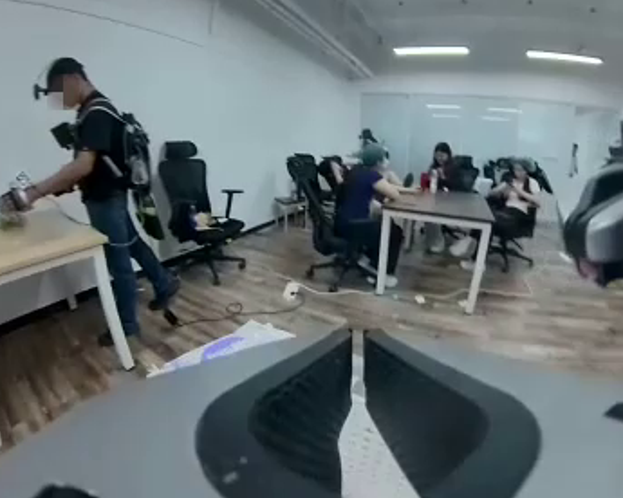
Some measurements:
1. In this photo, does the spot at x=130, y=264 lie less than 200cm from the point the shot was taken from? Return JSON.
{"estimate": true}
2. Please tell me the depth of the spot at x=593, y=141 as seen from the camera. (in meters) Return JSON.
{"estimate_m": 3.091}
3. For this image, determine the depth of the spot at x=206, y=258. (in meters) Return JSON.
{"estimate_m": 2.472}
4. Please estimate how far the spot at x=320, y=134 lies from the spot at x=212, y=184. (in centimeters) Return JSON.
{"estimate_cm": 228.9}
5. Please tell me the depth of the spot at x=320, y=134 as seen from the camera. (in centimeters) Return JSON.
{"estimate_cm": 429.6}
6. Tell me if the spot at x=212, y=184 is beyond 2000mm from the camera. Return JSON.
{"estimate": true}
